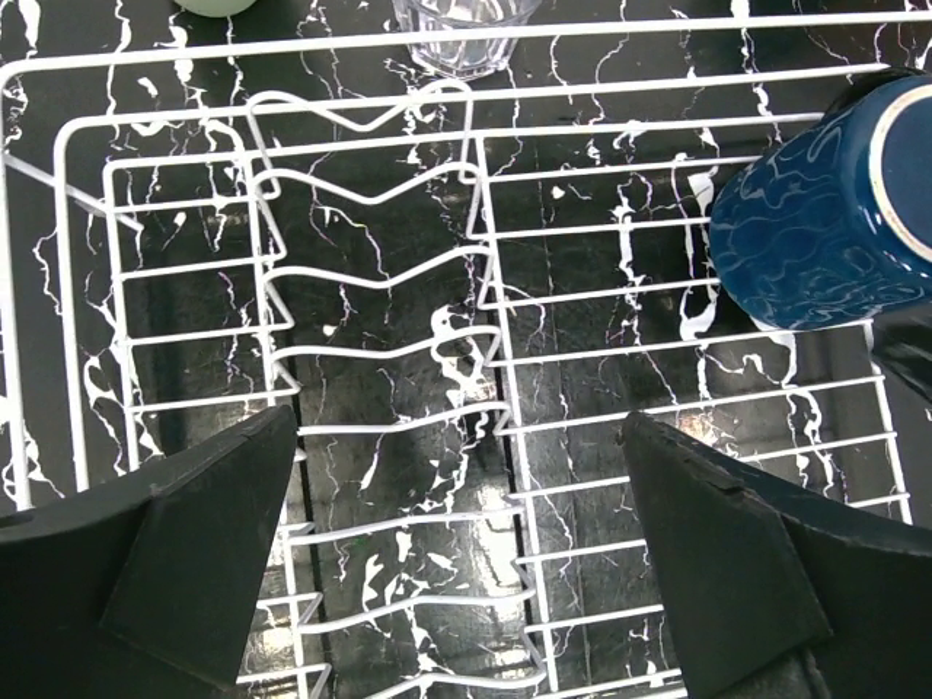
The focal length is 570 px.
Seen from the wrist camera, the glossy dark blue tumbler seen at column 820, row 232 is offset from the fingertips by 135mm to the right.
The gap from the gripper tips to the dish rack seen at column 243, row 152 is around 204mm.
